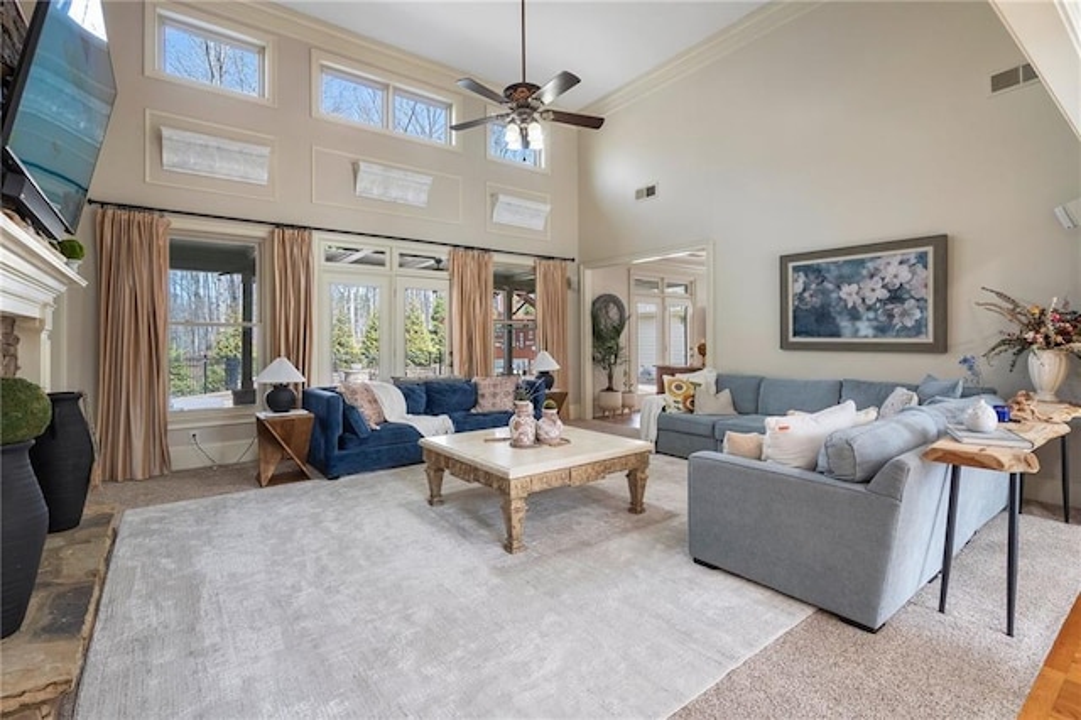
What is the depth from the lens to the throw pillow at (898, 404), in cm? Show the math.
Edges: (878, 411), (918, 395)
Physical size across the line of sight ≈ 32.3 cm
Apparent size = √((918 - 878)² + (411 - 395)²) = 43 px
Focal length ≈ 520 px
Distance from the camera = focal length · physical size / apparent size = 520 · 32.3 / 43 = 390.6 cm
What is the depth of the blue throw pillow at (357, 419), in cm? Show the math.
Edges: (344, 400), (368, 435)
Physical size across the line of sight ≈ 38.4 cm
Apparent size = √((368 - 344)² + (435 - 400)²) = 42 px
Distance from the camera = focal length · physical size / apparent size = 520 · 38.4 / 42 = 475.4 cm
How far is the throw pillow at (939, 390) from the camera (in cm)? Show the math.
Edges: (915, 392), (963, 382)
Physical size across the line of sight ≈ 37.4 cm
Apparent size = √((963 - 915)² + (392 - 382)²) = 49 px
Distance from the camera = focal length · physical size / apparent size = 520 · 37.4 / 49 = 396.9 cm
